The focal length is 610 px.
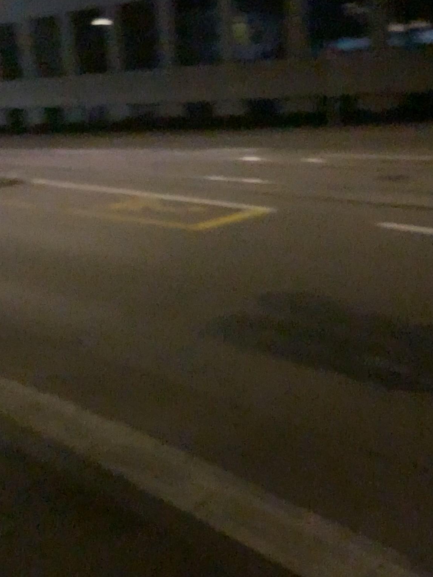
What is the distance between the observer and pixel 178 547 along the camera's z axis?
2.27 meters

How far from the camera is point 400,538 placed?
2.34 meters

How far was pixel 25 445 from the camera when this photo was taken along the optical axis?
2973 millimetres

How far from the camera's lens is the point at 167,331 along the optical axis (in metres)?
4.53

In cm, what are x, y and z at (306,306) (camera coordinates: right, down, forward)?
(67, 13, 457)

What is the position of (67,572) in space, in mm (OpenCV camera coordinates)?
(-506, 969, 2138)

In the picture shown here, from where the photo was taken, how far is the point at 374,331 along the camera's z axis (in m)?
4.08

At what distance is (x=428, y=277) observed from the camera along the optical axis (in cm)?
476

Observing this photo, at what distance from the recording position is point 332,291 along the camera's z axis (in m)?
4.70

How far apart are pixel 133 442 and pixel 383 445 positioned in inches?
46.9

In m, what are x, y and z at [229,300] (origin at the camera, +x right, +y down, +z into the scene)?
(0.10, 0.09, 4.81)

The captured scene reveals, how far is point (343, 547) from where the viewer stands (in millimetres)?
2235

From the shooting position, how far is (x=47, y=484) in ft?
8.66

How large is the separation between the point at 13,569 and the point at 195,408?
1444 millimetres

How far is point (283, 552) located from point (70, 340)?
267 cm

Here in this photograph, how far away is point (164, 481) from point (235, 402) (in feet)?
2.98

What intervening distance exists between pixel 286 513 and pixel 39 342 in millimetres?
2541

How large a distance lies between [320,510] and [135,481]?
2.56 ft
